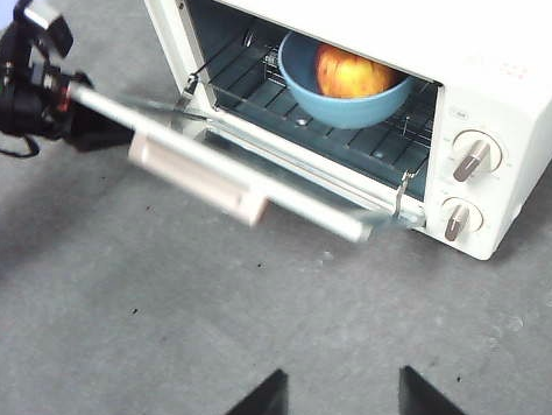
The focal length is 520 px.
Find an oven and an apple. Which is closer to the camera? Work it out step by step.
Oven: pixel (507, 86), depth ≈ 33.6 cm
Apple: pixel (352, 70), depth ≈ 41.2 cm
Compare the depths: 33.6 < 41.2
Closer: oven
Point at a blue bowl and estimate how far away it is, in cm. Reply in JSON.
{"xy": [348, 111], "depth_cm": 42.1}
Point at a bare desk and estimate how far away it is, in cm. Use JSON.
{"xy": [344, 319], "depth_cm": 47.9}
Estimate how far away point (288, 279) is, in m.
0.505
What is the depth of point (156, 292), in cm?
50.5
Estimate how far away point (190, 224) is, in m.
0.546
